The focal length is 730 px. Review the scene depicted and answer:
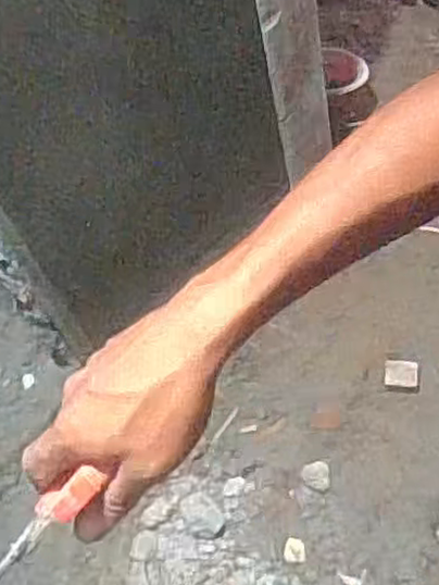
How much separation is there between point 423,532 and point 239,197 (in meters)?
0.76

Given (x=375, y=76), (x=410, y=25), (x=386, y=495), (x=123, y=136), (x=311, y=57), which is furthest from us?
(x=410, y=25)

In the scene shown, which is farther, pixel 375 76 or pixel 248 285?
pixel 375 76

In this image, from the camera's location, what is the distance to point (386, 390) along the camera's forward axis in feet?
5.36

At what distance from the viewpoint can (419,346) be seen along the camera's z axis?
1664mm

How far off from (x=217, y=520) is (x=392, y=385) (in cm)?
46.8

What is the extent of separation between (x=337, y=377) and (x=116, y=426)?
1.35 meters

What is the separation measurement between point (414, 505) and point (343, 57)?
1.40m

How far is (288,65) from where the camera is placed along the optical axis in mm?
1683

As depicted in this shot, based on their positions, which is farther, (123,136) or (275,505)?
(275,505)

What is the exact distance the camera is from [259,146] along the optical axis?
1518 millimetres

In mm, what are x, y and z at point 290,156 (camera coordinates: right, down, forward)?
(181, -347, 1818)

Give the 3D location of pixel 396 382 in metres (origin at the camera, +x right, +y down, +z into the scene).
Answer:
(0.394, 0.199, 1.621)

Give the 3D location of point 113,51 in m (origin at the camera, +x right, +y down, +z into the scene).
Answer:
(-0.178, -0.404, 1.202)

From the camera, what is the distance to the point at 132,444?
0.38 metres

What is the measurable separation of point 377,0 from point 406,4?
11.3cm

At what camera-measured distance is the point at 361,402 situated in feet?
5.38

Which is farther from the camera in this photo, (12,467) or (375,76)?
(375,76)

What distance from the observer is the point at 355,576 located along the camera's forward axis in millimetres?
1418

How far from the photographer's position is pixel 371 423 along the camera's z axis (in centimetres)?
160.3

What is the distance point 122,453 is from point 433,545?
120.4 centimetres

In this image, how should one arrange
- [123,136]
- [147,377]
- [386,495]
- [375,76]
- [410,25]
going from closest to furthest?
[147,377] → [123,136] → [386,495] → [375,76] → [410,25]

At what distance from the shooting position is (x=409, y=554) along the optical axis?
1419mm
